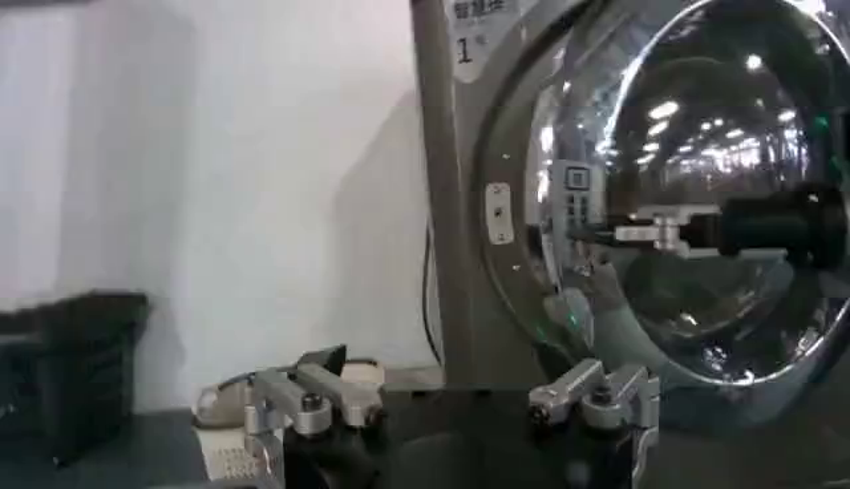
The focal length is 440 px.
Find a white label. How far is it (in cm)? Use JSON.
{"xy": [497, 195], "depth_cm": 60.7}
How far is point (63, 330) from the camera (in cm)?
112.0
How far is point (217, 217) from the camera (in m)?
1.361
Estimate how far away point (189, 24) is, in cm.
130.9
